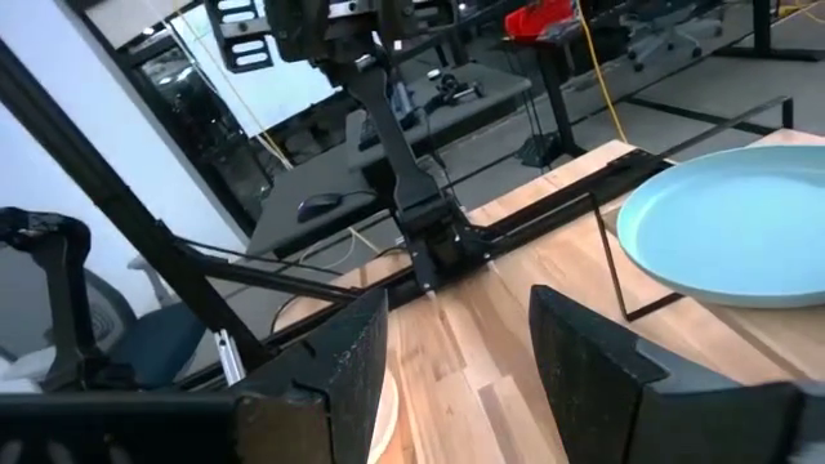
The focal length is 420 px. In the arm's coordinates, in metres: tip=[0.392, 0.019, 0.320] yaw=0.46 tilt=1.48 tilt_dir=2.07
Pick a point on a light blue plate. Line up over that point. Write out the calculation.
Light blue plate: at (723, 218)
Spot straight below the gripper: below the image
Offset right in the image: about 0.184 m
Offset up in the image: about 0.219 m
Image right, in the arm's axes = (cos(yaw), sin(yaw)) = (cos(0.46), sin(0.46)) = (0.896, 0.444)
Image up, in the arm's axes = (-sin(yaw), cos(yaw)) = (-0.444, 0.896)
Move = offset right * image right + offset up * image up = 0.184 * (0.896, 0.444) + 0.219 * (-0.444, 0.896) = (0.068, 0.278) m
New position = tip + move = (0.392, 0.019) + (0.068, 0.278) = (0.460, 0.297) m
Distance to move = sqrt(0.068^2 + 0.278^2) = 0.286 m
Lined up already (within 0.02 m)? 0.286 >= 0.02, so no
